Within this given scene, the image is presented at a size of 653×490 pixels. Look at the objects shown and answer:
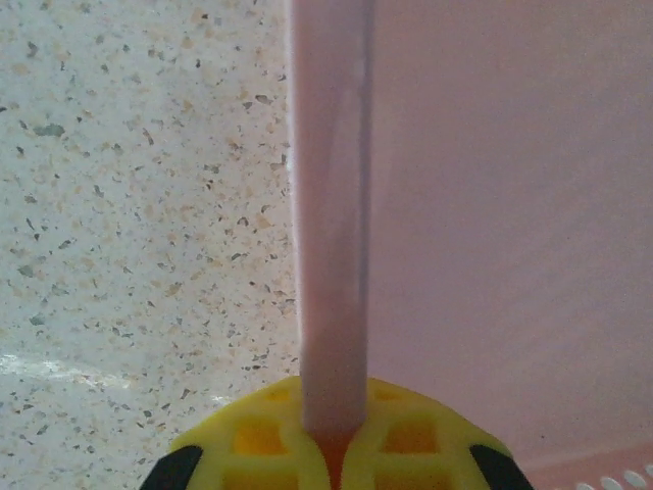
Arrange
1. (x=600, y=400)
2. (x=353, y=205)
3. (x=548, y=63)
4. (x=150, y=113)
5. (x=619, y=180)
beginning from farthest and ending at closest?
1. (x=600, y=400)
2. (x=619, y=180)
3. (x=548, y=63)
4. (x=150, y=113)
5. (x=353, y=205)

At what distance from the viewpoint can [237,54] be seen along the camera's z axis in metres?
0.118

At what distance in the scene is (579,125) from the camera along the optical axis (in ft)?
0.495

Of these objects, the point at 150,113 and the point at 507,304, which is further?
the point at 507,304

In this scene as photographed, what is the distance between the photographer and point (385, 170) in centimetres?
14.0

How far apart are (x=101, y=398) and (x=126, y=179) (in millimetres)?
80

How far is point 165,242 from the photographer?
0.427 feet

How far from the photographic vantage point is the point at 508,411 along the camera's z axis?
195 millimetres

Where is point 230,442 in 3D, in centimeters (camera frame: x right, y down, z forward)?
(-1.6, 3.1, 6.4)

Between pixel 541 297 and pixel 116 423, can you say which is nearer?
pixel 116 423

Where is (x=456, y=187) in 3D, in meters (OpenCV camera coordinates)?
(0.048, -0.023, 0.148)

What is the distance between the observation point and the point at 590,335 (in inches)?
7.50

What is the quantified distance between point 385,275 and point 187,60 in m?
0.098

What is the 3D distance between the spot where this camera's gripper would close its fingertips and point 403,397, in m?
0.021

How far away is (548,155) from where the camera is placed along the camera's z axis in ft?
0.499

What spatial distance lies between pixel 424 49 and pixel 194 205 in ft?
0.297

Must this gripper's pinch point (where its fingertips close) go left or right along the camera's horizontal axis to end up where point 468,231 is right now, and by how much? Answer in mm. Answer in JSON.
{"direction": "right", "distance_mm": 53}

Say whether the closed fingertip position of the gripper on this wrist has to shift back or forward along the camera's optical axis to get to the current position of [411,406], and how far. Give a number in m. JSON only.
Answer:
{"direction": "back", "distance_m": 0.019}

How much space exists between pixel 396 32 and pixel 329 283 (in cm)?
9.7

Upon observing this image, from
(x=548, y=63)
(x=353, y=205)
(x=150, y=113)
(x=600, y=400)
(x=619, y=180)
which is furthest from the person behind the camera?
(x=600, y=400)

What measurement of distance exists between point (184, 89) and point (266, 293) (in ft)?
0.236

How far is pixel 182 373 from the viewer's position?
0.480 feet

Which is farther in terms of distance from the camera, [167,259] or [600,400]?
[600,400]

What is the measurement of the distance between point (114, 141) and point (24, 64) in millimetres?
28

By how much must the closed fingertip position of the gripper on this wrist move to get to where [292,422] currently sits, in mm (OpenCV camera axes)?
(-8, -4, -22)

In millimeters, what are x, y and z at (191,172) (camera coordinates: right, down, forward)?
(-43, -24, 125)

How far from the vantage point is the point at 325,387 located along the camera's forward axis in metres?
0.069
